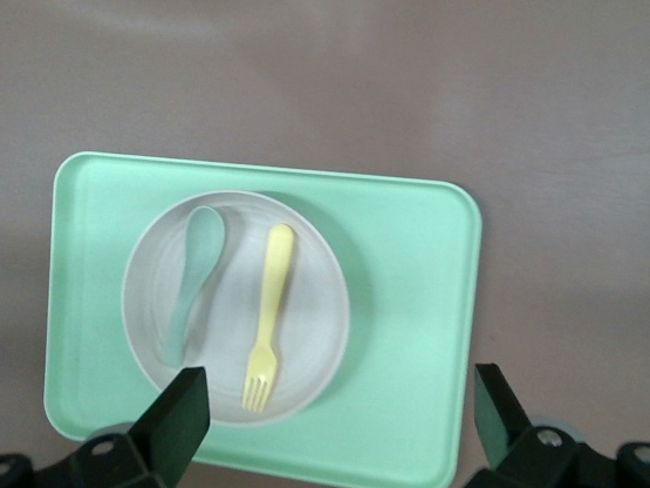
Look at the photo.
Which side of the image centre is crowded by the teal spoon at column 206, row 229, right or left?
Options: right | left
left
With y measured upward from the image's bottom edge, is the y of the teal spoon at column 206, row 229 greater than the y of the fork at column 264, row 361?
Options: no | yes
yes
